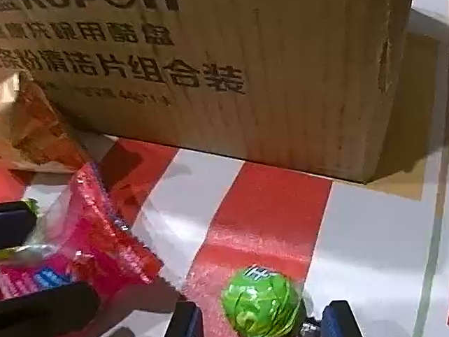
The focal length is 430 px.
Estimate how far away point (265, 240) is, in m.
0.164
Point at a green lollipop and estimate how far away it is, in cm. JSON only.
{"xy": [260, 300], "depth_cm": 12.7}
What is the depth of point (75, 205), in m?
0.146
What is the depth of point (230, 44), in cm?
12.3
